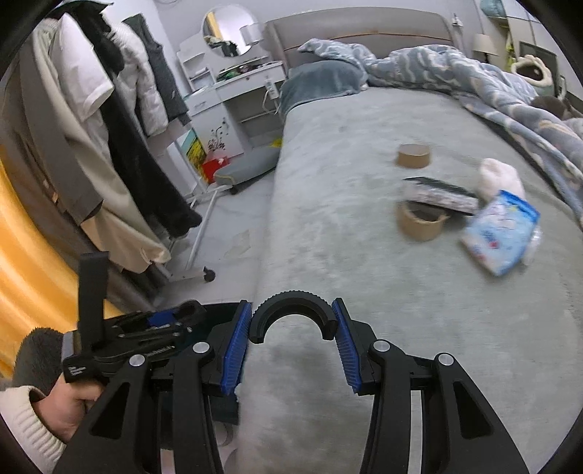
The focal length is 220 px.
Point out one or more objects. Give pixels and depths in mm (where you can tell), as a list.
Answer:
- bed [346, 219]: 237 mm
- smooth yellow curtain [22, 237]
- cream knitted sleeve [22, 430]
- short round cardboard ring [414, 155]

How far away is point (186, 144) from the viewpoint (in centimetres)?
133.0

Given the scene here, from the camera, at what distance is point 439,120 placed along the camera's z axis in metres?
0.375

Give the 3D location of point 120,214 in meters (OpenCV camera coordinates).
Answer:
(-0.451, -0.082, 0.464)

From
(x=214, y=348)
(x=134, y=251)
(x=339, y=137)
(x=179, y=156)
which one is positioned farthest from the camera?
(x=179, y=156)

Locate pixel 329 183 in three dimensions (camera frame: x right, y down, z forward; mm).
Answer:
(53, -86, 300)

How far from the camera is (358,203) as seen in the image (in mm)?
249

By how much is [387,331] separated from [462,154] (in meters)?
0.319

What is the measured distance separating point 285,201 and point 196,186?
123.1 cm

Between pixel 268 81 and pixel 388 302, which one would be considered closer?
pixel 388 302

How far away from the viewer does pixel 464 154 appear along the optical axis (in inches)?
10.26

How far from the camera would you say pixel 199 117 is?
4.446 feet

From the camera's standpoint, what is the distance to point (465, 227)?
0.175 m

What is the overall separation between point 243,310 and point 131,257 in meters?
0.644

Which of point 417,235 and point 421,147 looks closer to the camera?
point 417,235

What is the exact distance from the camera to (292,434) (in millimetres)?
109

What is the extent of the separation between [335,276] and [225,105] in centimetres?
161.8

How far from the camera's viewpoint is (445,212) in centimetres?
17.4
